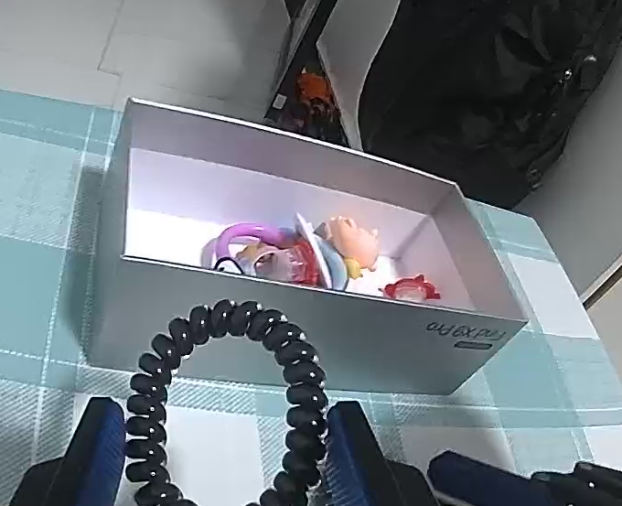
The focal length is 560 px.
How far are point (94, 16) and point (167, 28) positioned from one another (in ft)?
0.65

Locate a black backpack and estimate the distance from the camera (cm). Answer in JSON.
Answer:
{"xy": [517, 38], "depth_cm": 50.7}

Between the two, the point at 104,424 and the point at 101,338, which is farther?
the point at 101,338

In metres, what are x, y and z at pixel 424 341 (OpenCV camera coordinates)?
(0.049, 0.037, 0.233)

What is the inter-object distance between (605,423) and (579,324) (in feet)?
0.28

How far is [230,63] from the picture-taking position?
1365 millimetres

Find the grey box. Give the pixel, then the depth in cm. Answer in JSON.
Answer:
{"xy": [382, 345], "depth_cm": 22.8}

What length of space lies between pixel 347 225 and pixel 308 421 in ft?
0.59

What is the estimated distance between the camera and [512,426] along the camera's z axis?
11.18 inches

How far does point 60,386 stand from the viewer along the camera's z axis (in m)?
0.19

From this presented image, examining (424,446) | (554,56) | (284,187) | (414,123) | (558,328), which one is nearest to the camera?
(424,446)

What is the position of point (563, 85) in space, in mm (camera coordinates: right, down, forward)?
(258, -167, 511)

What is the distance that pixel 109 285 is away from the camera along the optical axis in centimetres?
17.2

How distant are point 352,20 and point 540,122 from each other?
0.87 meters

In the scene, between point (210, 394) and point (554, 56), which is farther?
point (554, 56)

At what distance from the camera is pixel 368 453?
3.79 inches

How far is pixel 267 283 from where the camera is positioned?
185 millimetres

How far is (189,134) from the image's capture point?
24.6 centimetres

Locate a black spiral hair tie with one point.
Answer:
[229,425]

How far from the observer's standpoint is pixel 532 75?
52.0cm
